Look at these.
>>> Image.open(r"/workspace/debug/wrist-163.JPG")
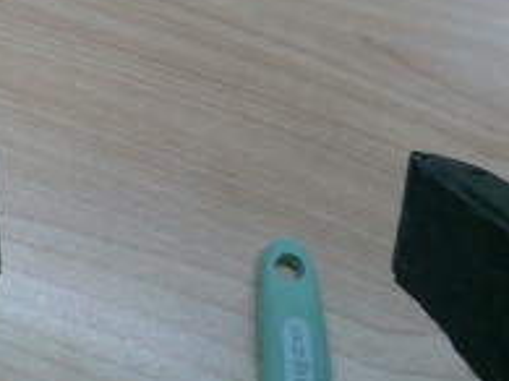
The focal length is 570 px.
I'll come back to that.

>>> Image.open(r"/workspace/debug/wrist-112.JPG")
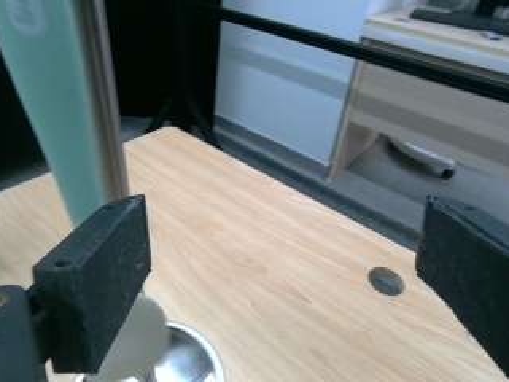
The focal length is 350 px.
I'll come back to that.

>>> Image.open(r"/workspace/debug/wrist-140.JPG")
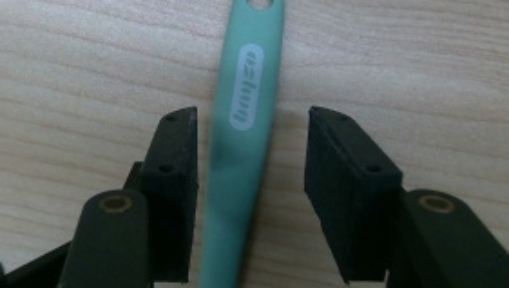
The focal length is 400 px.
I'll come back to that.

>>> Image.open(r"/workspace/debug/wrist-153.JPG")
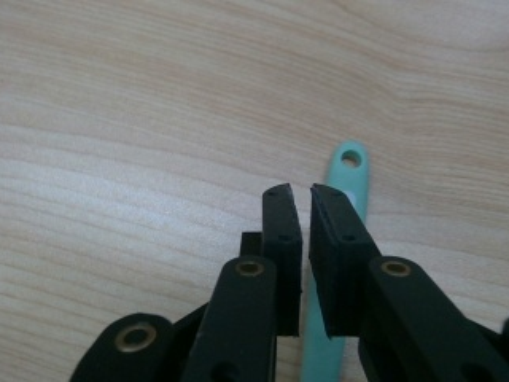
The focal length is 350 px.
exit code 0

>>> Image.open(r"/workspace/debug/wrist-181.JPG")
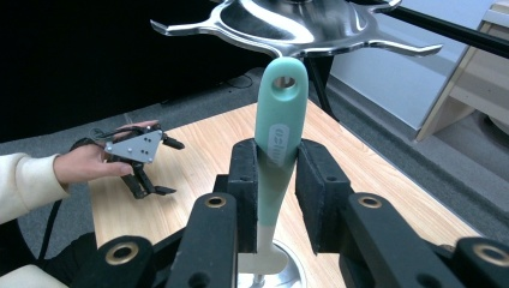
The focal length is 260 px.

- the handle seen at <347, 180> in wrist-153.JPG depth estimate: 13.6 cm
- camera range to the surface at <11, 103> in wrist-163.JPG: 17.5 cm
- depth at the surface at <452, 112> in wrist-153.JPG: 14.9 cm
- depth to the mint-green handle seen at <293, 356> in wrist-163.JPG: 15.1 cm
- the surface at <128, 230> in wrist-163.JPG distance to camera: 16.5 cm
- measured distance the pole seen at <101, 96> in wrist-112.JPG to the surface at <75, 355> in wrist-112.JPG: 11.7 cm
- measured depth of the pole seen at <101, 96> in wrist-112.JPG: 15.2 cm
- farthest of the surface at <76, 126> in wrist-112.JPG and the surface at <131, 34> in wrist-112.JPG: the surface at <131, 34> in wrist-112.JPG
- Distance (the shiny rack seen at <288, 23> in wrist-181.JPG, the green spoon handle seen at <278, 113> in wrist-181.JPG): 4.5 cm
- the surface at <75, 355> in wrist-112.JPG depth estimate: 6.7 cm
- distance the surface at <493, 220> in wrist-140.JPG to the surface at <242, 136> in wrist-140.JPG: 8.5 cm
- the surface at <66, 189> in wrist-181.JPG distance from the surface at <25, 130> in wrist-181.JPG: 126.7 cm
